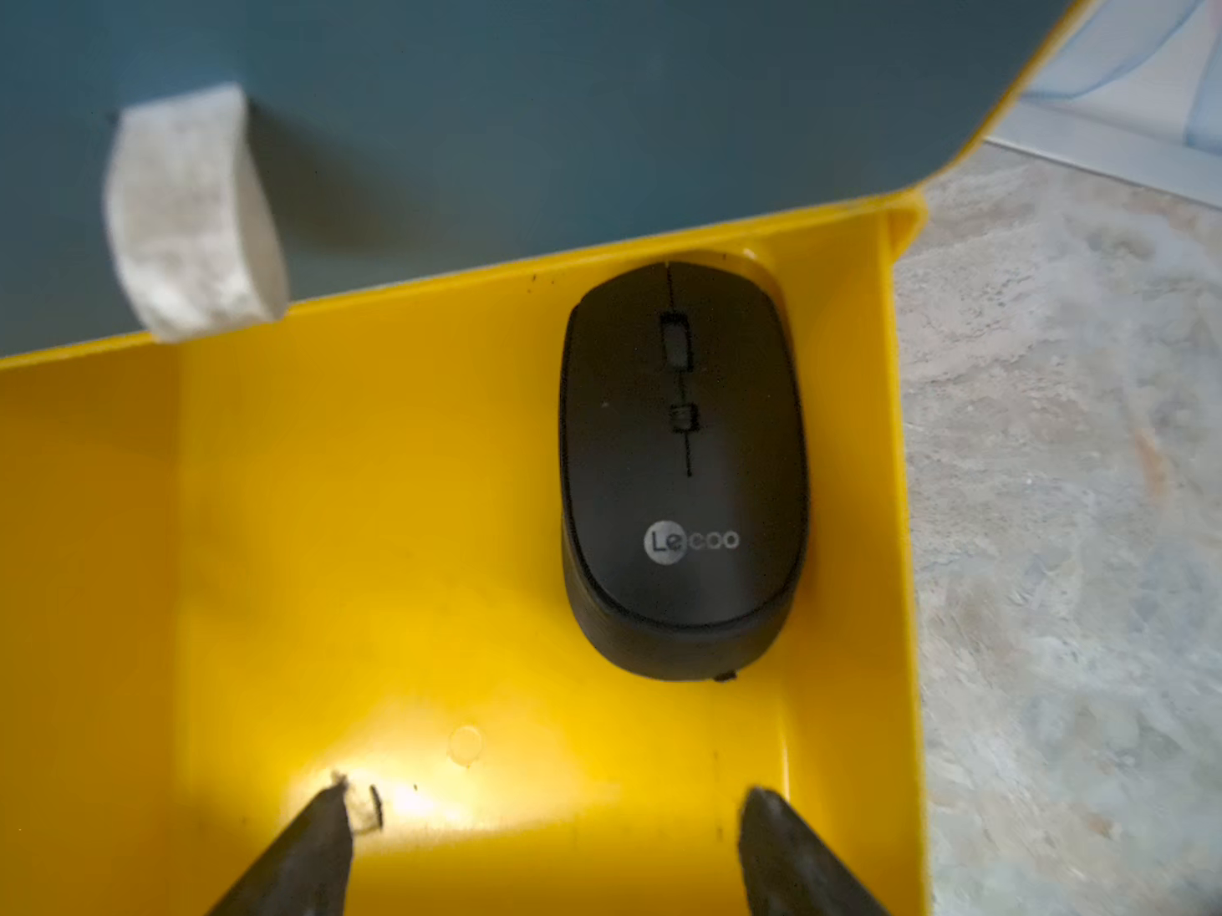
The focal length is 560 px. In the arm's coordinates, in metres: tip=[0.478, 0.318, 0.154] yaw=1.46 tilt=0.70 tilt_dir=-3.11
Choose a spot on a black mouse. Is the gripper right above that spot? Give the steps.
Black mouse: pixel (685, 496)
Spot straight below the gripper: (600, 746)
Error right in the picture ≈ 0.024 m
Error up in the picture ≈ 0.060 m
Picture right, in the arm's axes = (cos(yaw), sin(yaw)) = (cos(1.46), sin(1.46)) = (0.111, 0.994)
Picture up, in the arm's axes = (-sin(yaw), cos(yaw)) = (-0.994, 0.111)
Move = error right * picture right + error up * picture up = 0.024 * (0.111, 0.994) + 0.060 * (-0.994, 0.111) = (-0.057, 0.031) m
New position = tip + move = (0.478, 0.318) + (-0.057, 0.031) = (0.421, 0.349) m
Distance to move = sqrt((-0.057)^2 + 0.031^2) = 0.065 m
Lined up (within 0.02 m)? 0.065 >= 0.02, so no
